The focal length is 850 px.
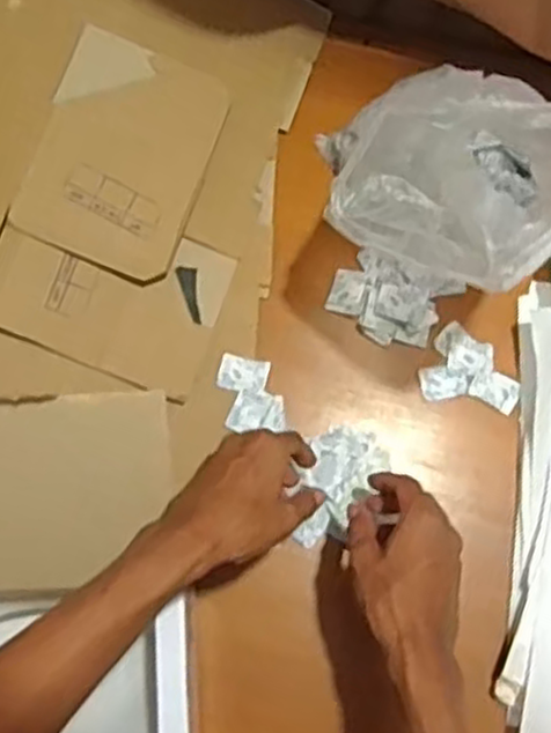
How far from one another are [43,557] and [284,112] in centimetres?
44.2

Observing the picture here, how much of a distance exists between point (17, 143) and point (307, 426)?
0.329 m

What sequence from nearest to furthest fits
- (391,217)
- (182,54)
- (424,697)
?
(424,697) < (391,217) < (182,54)

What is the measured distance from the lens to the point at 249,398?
713 millimetres

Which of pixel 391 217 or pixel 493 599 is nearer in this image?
pixel 391 217

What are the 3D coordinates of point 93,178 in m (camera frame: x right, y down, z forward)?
(-0.149, -0.152, 0.685)

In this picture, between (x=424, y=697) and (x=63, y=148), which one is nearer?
(x=424, y=697)

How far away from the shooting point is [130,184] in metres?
0.695

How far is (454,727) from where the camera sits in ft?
1.610

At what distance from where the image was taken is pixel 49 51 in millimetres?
691

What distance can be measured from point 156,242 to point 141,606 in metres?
0.332

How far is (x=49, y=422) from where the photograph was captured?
551 millimetres

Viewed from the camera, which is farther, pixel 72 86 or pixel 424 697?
pixel 72 86

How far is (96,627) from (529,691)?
353mm

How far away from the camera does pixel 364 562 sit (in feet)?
1.845

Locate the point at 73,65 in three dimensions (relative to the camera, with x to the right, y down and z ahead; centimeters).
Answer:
(-16.7, -24.7, 69.2)

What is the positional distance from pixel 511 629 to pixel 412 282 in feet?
0.959

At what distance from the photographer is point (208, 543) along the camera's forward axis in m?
0.499

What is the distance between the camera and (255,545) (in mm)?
524

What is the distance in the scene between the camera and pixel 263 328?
2.395ft

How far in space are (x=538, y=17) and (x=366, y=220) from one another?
244mm

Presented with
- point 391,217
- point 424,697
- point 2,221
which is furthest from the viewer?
point 2,221

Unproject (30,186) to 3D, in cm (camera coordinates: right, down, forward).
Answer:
(-19.6, -14.3, 67.0)
